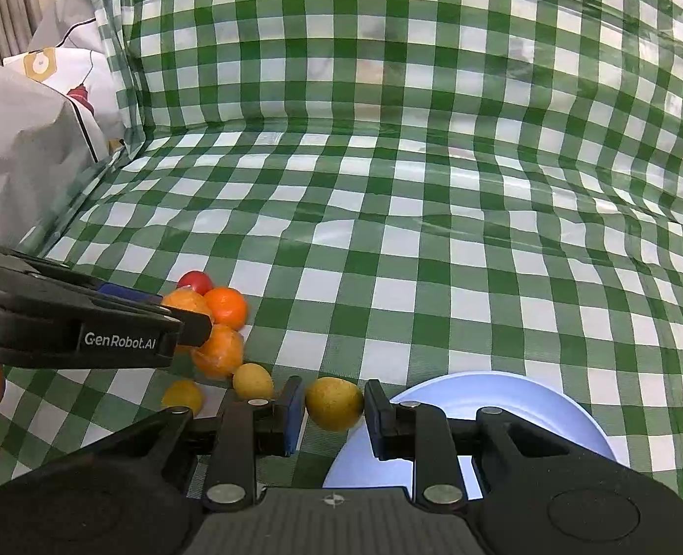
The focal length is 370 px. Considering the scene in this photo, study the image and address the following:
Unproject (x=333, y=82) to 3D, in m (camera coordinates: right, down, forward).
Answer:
(-0.009, -0.242, 0.412)

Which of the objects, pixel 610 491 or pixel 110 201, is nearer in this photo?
pixel 610 491

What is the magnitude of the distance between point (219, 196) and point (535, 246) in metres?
0.325

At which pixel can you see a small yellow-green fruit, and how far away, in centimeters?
[334, 403], 13.5 centimeters

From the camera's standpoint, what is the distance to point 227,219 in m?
0.343

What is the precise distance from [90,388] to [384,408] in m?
0.244

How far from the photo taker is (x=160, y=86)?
426 mm

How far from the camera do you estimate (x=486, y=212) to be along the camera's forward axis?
1.139ft

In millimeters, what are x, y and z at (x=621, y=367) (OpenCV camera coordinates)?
(233, 70, 235)

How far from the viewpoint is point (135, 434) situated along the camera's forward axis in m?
0.070

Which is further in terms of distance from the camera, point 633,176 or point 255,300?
point 633,176

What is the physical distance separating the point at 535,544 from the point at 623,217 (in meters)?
0.430

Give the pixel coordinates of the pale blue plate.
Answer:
[511, 404]

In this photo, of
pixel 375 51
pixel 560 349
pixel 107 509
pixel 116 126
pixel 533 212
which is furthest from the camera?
pixel 116 126

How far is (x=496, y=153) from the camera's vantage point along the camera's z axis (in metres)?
0.421

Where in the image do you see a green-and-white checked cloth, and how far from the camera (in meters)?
(437, 246), 0.318 meters

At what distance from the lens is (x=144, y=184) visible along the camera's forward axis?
1.283 ft

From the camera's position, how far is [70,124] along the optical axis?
0.341 metres

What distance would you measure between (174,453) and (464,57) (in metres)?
0.458

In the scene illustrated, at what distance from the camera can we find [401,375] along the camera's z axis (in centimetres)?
24.2
